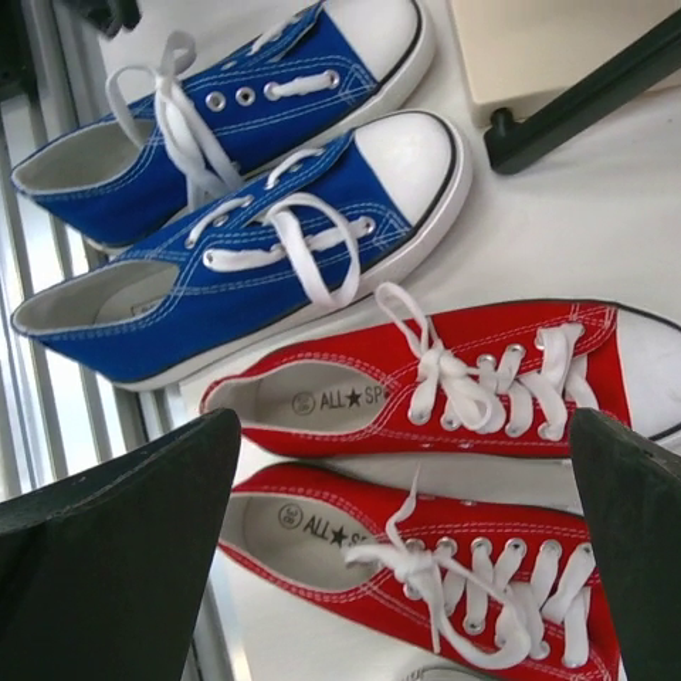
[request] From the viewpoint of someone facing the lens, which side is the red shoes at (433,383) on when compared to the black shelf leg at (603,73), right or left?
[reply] Right.
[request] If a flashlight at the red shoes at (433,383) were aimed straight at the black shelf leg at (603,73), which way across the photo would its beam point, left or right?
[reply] Right.
